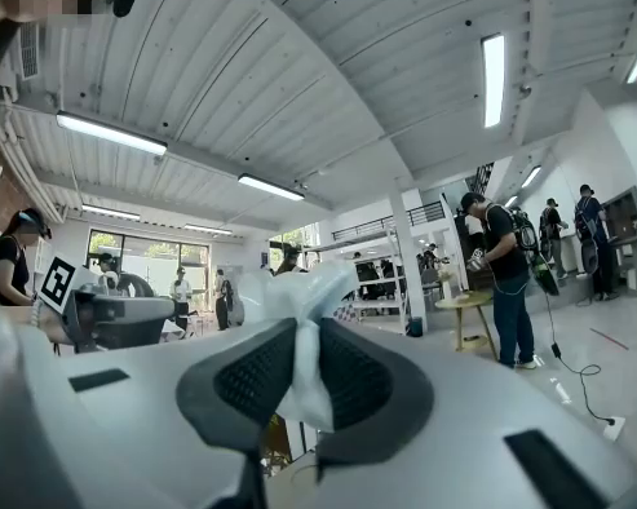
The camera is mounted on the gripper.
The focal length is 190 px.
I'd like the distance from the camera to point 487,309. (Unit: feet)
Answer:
around 8.5 ft
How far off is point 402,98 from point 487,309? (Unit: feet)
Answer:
around 10.9 ft
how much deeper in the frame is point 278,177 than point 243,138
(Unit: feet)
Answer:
around 3.3 ft
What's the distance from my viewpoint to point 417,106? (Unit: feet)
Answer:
around 5.6 ft
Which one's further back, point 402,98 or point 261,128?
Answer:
point 261,128
